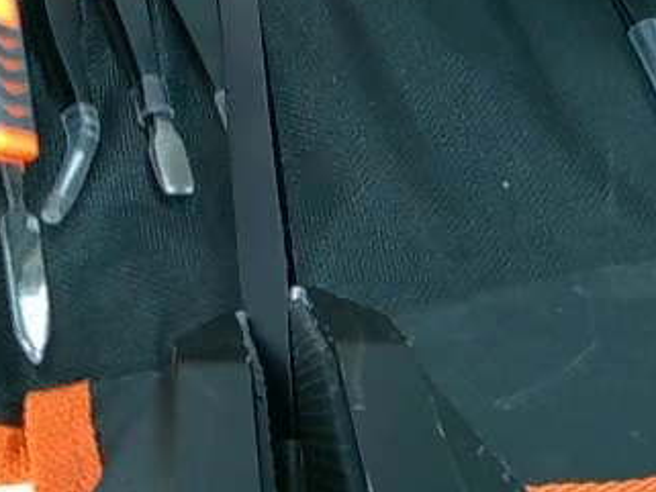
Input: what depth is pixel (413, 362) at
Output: 0.078 metres
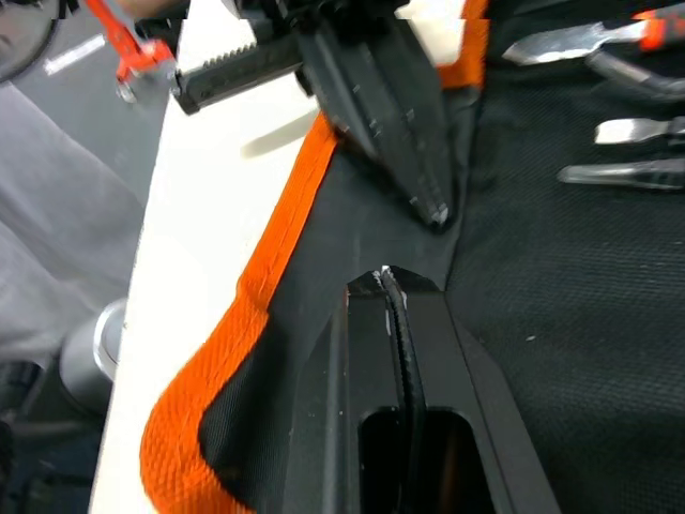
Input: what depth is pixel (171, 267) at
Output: 0.146 metres
